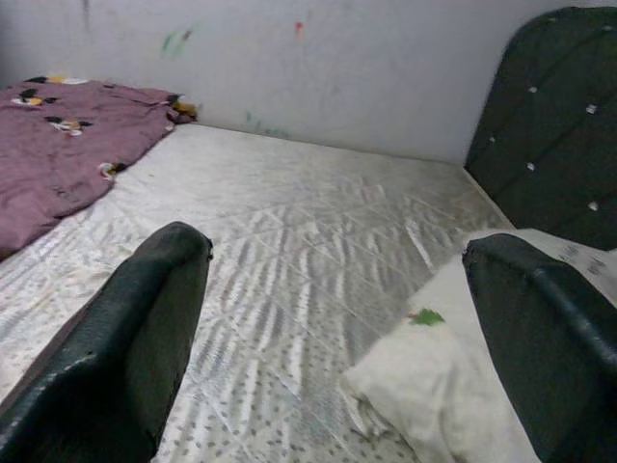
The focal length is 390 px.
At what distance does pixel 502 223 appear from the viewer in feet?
3.662

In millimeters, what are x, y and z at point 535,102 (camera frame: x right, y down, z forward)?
(638, -352, 1091)

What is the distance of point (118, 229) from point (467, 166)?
3.907 ft

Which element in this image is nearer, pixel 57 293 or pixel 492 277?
pixel 492 277

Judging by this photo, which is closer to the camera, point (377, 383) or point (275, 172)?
point (377, 383)

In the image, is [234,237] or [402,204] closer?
[234,237]

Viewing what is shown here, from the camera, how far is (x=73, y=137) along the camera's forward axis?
1.146m

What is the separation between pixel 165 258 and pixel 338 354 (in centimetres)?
57.8

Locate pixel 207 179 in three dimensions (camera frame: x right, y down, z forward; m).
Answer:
(-0.272, -0.135, 1.084)

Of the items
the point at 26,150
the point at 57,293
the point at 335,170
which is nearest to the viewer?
the point at 57,293

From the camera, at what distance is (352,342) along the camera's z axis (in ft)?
2.107

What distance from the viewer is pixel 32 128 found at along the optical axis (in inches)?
45.01

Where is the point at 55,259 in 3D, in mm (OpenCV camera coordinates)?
(-456, 56, 715)

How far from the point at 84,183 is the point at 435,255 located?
33.21 inches

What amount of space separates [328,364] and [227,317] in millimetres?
182

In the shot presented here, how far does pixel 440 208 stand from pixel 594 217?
386mm

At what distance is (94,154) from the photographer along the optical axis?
106.0 cm

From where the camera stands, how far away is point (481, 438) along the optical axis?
1.338ft

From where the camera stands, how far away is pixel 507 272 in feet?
0.274

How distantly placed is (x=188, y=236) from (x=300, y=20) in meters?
1.427

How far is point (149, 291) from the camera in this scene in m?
0.068

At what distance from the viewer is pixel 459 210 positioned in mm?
1151

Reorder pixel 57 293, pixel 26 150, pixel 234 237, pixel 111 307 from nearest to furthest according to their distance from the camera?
pixel 111 307 < pixel 57 293 < pixel 234 237 < pixel 26 150
